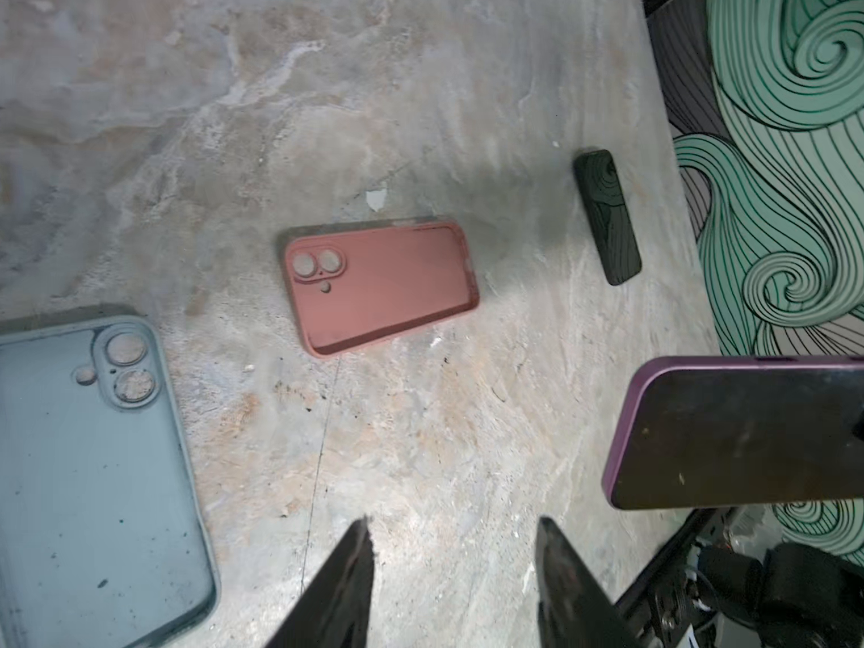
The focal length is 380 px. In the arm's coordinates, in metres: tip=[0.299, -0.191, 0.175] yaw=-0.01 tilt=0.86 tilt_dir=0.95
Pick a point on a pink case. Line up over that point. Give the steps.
Pink case: at (385, 285)
Where the gripper would land: (290, 459)
Error right in the picture ≈ 0.058 m
Error up in the picture ≈ 0.111 m
Picture right, in the arm's axes = (cos(yaw), sin(yaw)) = (cos(-0.01), sin(-0.01)) = (1.000, -0.010)
Picture up, in the arm's axes = (-sin(yaw), cos(yaw)) = (0.010, 1.000)
Move = error right × picture right + error up × picture up = 0.058 × (1.000, -0.010) + 0.111 × (0.010, 1.000) = (0.059, 0.110) m
Target = tip + move = (0.299, -0.191) + (0.059, 0.110) = (0.358, -0.081) m
Length of the move = √(0.059² + 0.110²) = 0.125 m
Lined up to begin with (within 0.02 m)? 0.125 ≥ 0.02, so no
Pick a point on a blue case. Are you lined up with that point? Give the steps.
Blue case: at (73, 468)
Where the gripper would land: (290, 459)
Error right in the picture ≈ -0.097 m
Error up in the picture ≈ 0.004 m
Picture right, in the arm's axes = (cos(yaw), sin(yaw)) = (cos(-0.01), sin(-0.01)) = (1.000, -0.010)
Picture up, in the arm's axes = (-sin(yaw), cos(yaw)) = (0.010, 1.000)
Move = error right × picture right + error up × picture up = -0.097 × (1.000, -0.010) + 0.004 × (0.010, 1.000) = (-0.097, 0.005) m
Target = tip + move = (0.299, -0.191) + (-0.097, 0.005) = (0.202, -0.186) m
Length of the move = √((-0.097)² + 0.005²) = 0.097 m
Lined up (within 0.02 m)? 0.097 ≥ 0.02, so no
